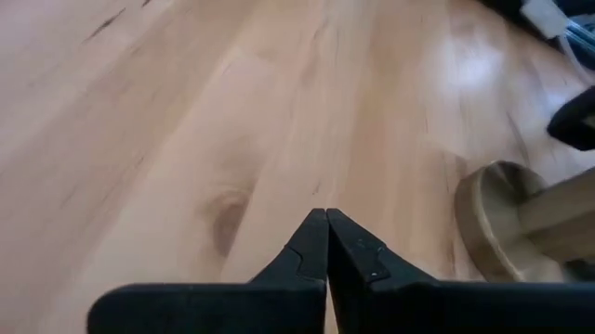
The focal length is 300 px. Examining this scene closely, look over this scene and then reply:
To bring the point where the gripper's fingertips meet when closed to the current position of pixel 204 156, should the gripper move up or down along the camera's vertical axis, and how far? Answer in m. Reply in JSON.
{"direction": "up", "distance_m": 0.026}

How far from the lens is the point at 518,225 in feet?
0.57

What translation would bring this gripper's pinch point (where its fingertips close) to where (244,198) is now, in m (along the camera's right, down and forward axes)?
(-0.036, -0.006, 0.034)

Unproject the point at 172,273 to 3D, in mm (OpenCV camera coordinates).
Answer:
(-49, 40, 116)

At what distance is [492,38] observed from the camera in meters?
0.36

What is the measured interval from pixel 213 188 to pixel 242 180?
15mm

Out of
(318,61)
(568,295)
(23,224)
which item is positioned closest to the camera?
(568,295)

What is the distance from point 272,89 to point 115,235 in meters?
0.11

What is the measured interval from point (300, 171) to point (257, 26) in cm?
11.0

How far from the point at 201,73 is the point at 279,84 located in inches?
1.79

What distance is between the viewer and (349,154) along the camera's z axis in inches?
7.06

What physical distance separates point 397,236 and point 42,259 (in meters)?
0.16

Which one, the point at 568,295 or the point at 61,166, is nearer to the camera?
the point at 568,295

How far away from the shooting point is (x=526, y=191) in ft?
0.63

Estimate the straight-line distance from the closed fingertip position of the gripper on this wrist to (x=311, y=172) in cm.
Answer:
5.8

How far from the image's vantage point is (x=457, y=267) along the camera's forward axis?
6.56 inches

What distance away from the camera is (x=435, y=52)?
0.28 m

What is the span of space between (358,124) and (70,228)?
15.6 cm

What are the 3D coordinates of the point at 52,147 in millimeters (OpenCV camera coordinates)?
(-101, -9, 122)

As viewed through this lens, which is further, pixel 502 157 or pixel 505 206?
pixel 502 157

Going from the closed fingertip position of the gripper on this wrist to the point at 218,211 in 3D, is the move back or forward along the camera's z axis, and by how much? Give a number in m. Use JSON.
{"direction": "forward", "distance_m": 0.026}

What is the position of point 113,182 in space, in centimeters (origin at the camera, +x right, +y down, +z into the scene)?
(-7.8, 0.5, 12.5)

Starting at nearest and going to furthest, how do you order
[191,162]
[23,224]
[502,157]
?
[23,224], [191,162], [502,157]

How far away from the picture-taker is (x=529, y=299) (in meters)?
0.04

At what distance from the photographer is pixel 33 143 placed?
4.71 inches

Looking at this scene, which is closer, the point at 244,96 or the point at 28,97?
the point at 28,97

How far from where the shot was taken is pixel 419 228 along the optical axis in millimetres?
172
